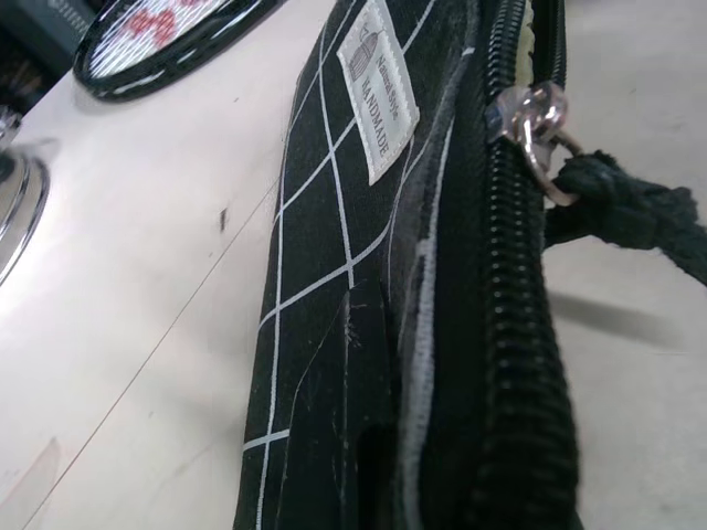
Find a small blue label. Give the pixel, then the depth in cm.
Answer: not found
What is the distance between the camera and the white label in cm?
Answer: approx. 13.4 centimetres
